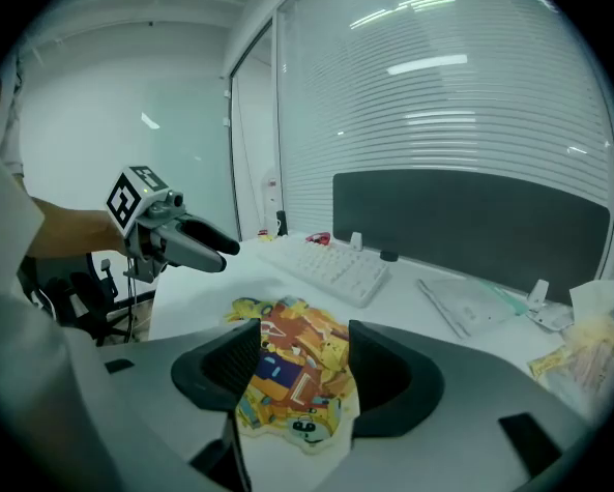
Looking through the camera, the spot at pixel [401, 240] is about 411 mm away.
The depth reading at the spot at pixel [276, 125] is 705 mm.
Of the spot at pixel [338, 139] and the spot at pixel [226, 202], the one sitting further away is the spot at pixel [226, 202].
